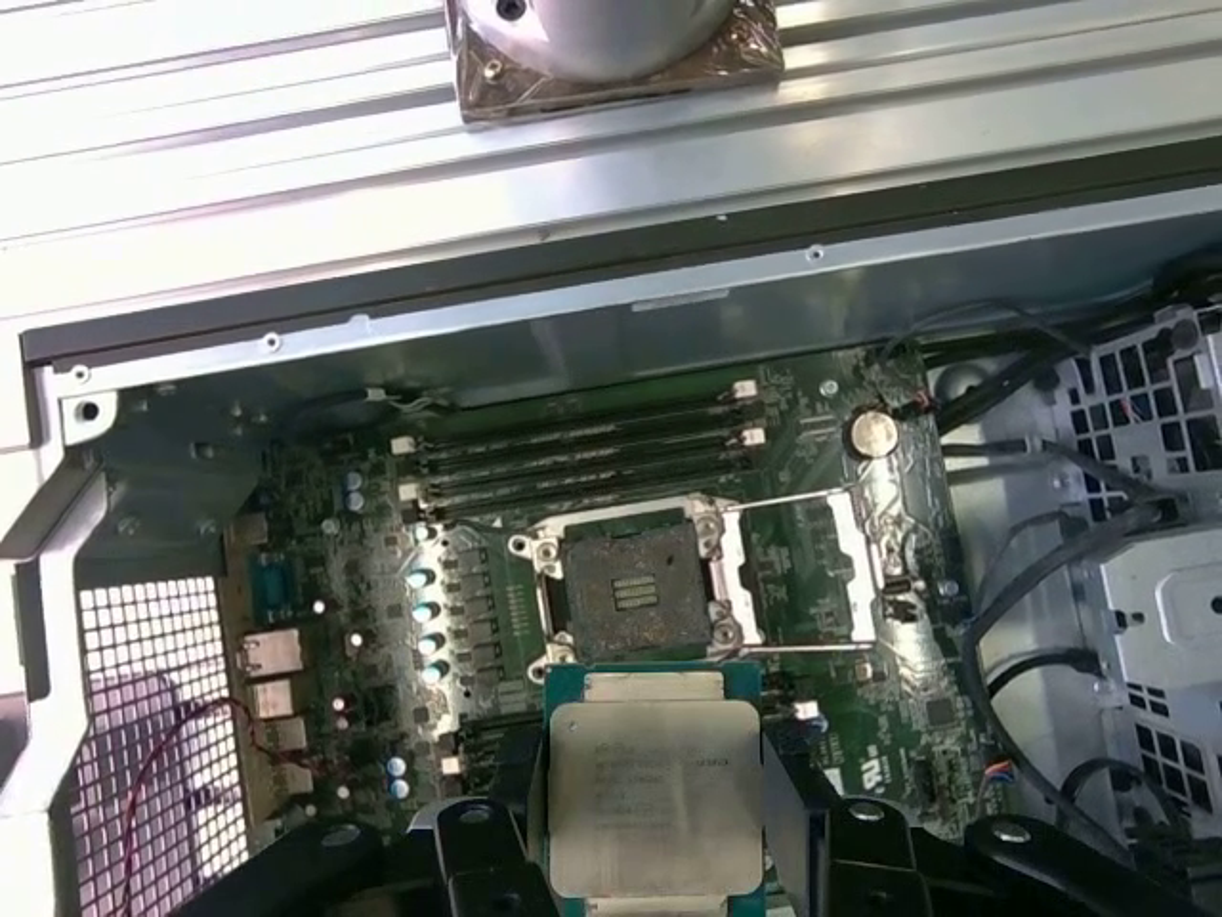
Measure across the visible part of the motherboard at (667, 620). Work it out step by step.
True size ≈ 30.0 cm
Edges: (245, 669), (962, 586)
Size in the image = √((962 − 245)² + (669 − 586)²) = 722 px
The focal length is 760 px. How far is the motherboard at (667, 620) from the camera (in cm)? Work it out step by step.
Depth = focal length × true size ÷ size in the image = 760 × 30.0 ÷ 722 = 31.6 cm
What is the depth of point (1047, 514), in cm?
34.1
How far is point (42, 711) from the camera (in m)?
0.197
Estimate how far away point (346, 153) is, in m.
0.370
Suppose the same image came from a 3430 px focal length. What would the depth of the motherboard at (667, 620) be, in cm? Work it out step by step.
Depth = focal length × true size ÷ size in the image = 3430 × 30.0 ÷ 722 = 142.5 cm
